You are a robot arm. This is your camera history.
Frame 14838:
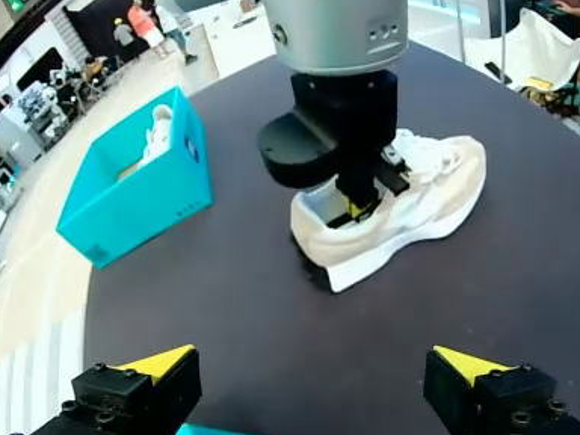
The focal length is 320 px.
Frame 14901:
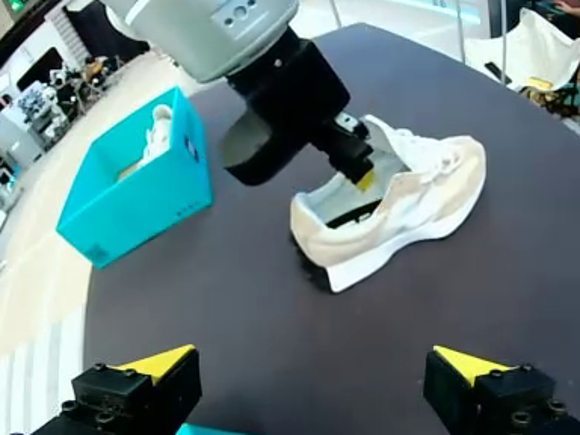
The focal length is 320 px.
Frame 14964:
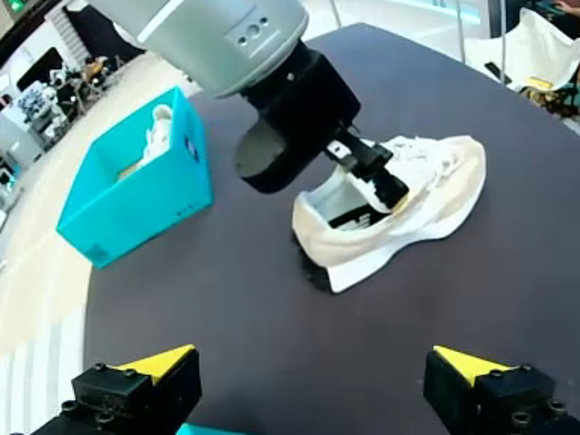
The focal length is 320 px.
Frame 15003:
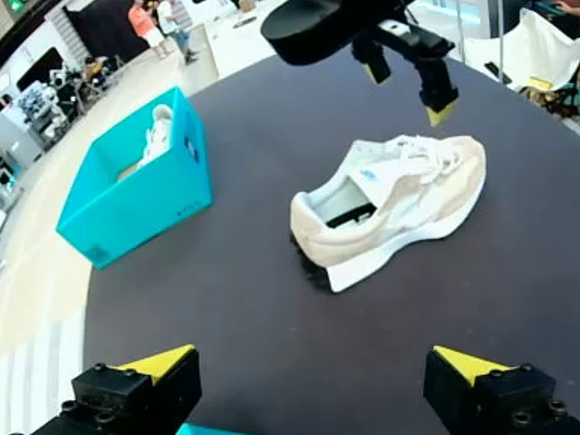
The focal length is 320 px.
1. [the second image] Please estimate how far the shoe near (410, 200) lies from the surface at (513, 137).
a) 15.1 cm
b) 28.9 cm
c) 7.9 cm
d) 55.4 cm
b) 28.9 cm
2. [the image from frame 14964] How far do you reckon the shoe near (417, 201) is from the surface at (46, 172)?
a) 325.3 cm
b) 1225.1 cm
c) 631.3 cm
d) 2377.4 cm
c) 631.3 cm
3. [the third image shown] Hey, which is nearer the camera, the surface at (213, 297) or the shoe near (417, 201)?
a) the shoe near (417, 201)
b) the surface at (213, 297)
a) the shoe near (417, 201)
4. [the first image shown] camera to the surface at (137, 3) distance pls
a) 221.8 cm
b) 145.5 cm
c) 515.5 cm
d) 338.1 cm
c) 515.5 cm
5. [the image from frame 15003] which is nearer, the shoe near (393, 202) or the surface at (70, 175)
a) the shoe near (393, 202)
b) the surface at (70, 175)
a) the shoe near (393, 202)
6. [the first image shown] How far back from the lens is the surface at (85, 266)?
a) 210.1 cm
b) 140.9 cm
a) 210.1 cm
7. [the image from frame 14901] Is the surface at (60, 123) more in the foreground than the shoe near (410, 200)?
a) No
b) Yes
a) No
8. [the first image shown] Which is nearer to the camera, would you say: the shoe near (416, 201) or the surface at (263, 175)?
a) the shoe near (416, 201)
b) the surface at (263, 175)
a) the shoe near (416, 201)
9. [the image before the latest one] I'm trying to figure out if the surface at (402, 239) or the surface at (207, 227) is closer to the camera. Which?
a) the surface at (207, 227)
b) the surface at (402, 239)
b) the surface at (402, 239)
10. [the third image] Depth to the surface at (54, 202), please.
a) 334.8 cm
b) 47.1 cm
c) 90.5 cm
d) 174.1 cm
a) 334.8 cm
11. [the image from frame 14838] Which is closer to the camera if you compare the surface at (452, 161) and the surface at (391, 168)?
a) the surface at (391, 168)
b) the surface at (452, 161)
a) the surface at (391, 168)
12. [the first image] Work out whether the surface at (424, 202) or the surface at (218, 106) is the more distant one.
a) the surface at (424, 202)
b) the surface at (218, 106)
b) the surface at (218, 106)
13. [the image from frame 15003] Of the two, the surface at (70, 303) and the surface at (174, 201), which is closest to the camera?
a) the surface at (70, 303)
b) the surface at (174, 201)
b) the surface at (174, 201)
